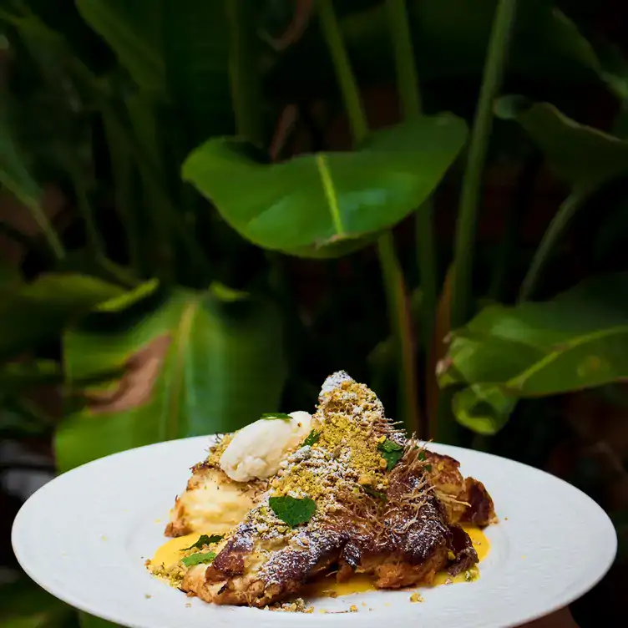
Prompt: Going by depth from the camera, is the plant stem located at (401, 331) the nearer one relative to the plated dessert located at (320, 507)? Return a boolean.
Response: false

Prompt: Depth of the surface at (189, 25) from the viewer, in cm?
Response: 103 centimetres

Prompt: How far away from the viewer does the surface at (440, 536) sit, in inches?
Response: 26 inches

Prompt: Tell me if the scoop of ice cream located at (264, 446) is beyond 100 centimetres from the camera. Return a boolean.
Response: false

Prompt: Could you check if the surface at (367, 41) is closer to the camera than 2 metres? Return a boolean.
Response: true

